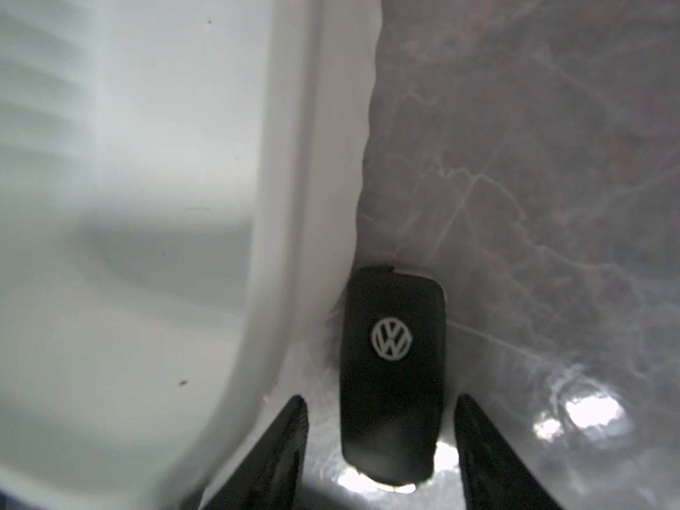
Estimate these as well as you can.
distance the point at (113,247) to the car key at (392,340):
0.132 m
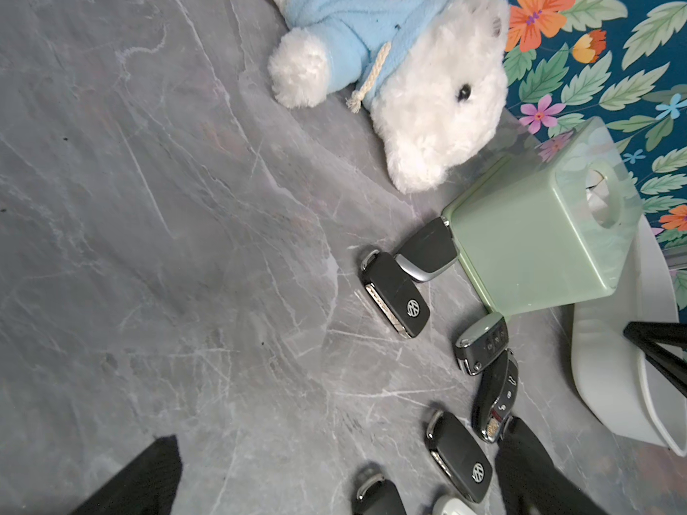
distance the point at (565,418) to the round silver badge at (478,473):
0.175 m
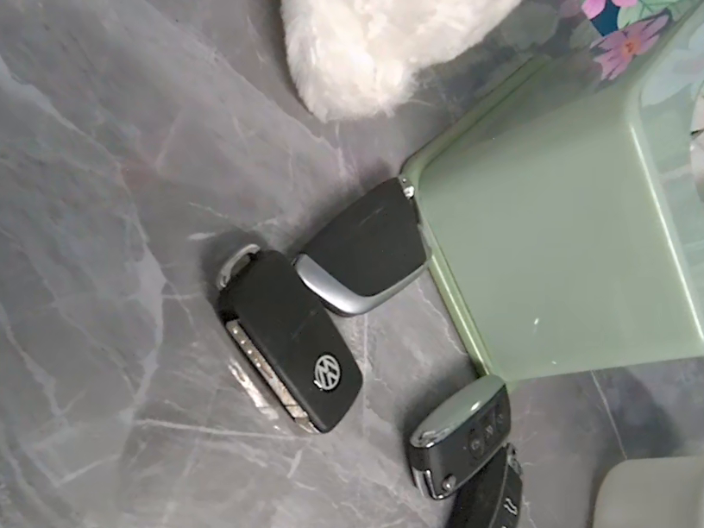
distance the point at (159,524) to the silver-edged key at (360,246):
0.124 m
